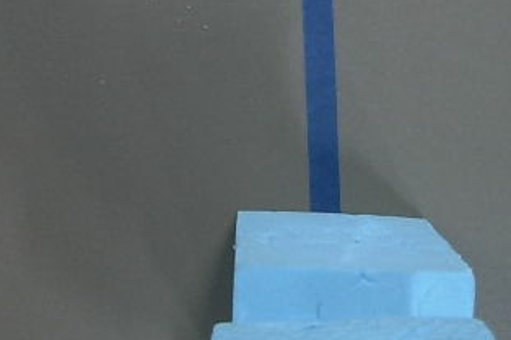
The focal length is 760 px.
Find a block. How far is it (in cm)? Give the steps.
Location: (305, 265)
Edge pixels: (235, 266), (467, 266)
Apparent span = 467 − 235 = 232 px
Real span ≈ 5.6 cm
Distance = focal length × real span ÷ apparent span = 760 × 5.6 ÷ 232 = 18.3 cm
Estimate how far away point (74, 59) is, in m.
0.238
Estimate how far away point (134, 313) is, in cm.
24.3
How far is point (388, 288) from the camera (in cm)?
17.7
